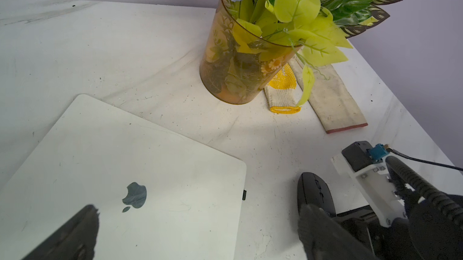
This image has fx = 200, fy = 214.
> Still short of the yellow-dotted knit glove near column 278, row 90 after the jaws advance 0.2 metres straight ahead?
yes
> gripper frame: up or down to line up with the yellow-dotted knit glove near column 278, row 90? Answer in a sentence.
To aim directly at the yellow-dotted knit glove near column 278, row 90, the end effector must shift, in its own frame, down.
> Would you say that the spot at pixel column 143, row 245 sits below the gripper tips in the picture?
Yes.
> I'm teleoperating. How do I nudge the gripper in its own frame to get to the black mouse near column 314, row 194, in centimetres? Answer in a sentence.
The TCP reaches the black mouse near column 314, row 194 after a tool-frame translation of 18.6 centimetres to the right, 19.2 centimetres down and 17.3 centimetres forward.
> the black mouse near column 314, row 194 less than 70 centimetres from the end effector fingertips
yes
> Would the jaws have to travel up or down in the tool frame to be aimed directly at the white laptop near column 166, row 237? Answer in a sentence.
In the gripper frame, the vertical direction toward the white laptop near column 166, row 237 is down.
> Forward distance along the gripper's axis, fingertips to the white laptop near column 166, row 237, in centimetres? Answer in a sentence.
The fingertips would draw level with the white laptop near column 166, row 237 after a forward move of 10.0 centimetres.
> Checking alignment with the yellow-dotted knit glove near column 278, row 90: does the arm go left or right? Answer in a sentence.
Relative to the gripper, the yellow-dotted knit glove near column 278, row 90 is on the right.
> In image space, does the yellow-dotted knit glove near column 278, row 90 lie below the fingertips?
No.
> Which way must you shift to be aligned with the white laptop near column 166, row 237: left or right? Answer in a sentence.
To grasp the white laptop near column 166, row 237, the jaws have to slide left.
